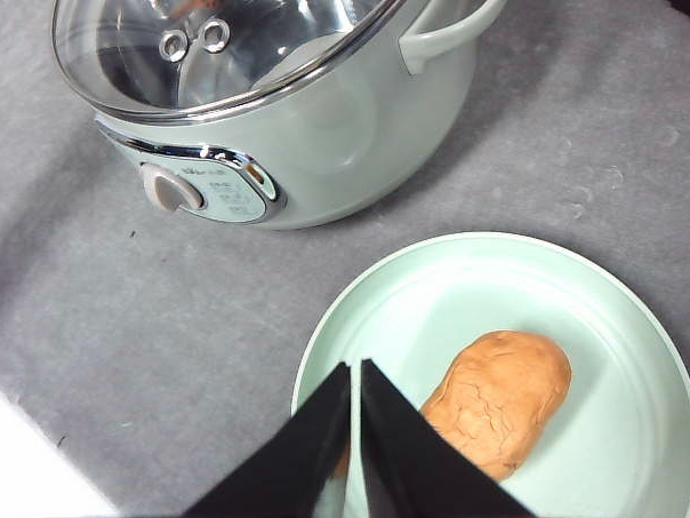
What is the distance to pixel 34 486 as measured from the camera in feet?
1.156

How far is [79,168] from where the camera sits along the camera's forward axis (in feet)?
1.536

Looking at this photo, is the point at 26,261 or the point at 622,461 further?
the point at 26,261

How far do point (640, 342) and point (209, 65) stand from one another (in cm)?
34.8

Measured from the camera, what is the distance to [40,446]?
364mm

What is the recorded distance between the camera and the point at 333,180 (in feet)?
0.968

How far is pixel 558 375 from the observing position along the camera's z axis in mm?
235

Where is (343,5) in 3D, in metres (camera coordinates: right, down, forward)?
(-0.001, -0.190, 0.388)

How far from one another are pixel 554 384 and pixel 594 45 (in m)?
0.250

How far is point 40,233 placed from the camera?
17.70 inches

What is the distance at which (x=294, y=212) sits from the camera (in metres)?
0.315

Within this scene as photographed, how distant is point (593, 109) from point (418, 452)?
1.054ft

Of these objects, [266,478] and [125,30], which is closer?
[266,478]

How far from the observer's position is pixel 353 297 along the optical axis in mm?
310

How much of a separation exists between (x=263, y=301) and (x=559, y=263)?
0.190 meters

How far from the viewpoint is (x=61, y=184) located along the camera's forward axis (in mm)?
467

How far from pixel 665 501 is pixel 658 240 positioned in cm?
13.8

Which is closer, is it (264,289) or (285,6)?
(264,289)

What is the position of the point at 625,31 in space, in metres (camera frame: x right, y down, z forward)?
(0.192, -0.156, 0.351)

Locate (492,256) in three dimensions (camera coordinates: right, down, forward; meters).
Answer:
(0.086, -0.001, 0.300)

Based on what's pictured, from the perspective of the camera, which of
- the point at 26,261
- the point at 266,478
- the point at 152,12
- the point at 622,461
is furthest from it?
the point at 26,261

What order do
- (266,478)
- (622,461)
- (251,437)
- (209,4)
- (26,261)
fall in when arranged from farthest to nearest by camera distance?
(26,261)
(209,4)
(251,437)
(622,461)
(266,478)

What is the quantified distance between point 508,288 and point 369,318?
3.32 inches
